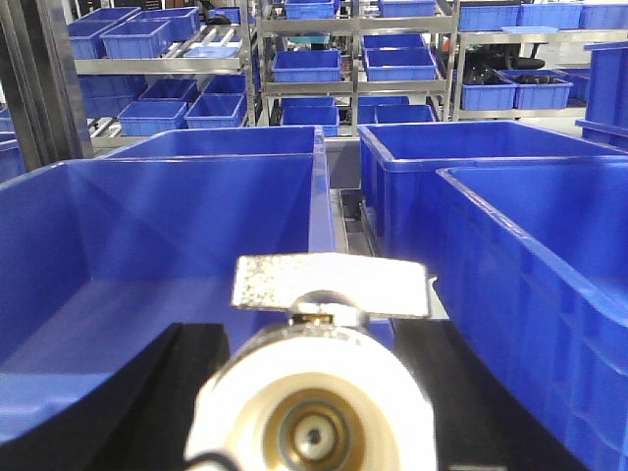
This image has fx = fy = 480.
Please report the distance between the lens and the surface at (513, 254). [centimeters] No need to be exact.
approximately 37 cm
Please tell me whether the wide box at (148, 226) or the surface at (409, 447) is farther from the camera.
the wide box at (148, 226)
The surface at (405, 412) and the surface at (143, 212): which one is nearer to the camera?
the surface at (405, 412)
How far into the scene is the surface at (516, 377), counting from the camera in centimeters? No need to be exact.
approximately 38 cm
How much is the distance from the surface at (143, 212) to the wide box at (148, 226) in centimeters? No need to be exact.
approximately 2 cm
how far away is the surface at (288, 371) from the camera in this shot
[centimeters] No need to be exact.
approximately 9 cm
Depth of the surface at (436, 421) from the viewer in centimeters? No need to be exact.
approximately 8 cm
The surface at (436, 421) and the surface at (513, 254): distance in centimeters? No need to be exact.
approximately 32 cm
